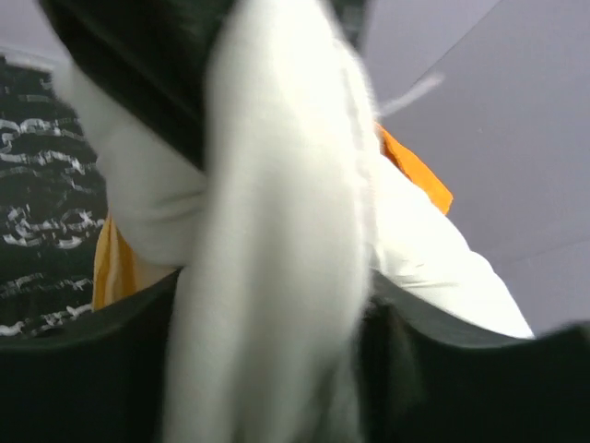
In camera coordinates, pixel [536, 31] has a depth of 56.0 cm.
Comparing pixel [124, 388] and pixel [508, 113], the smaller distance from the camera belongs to pixel [124, 388].
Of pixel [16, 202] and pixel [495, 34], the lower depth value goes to pixel [16, 202].
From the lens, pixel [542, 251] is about 54.2 cm away.
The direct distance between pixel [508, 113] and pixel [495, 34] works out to 14.4 cm.
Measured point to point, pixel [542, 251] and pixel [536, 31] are 34.2 cm apart.
